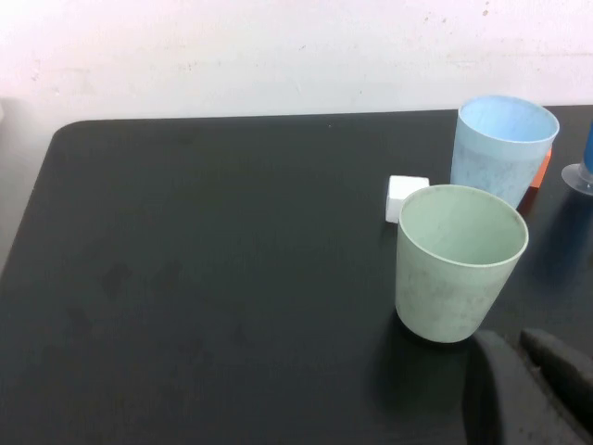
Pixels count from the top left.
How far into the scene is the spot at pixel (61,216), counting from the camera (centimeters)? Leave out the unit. 48.4
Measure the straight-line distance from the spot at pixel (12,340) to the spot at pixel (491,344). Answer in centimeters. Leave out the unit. 35.8
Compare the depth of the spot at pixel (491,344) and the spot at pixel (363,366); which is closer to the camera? spot at pixel (491,344)
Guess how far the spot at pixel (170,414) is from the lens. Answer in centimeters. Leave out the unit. 33.8
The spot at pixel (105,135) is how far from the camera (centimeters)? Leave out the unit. 59.5
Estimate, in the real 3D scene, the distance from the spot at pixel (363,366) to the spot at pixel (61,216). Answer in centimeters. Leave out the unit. 28.8
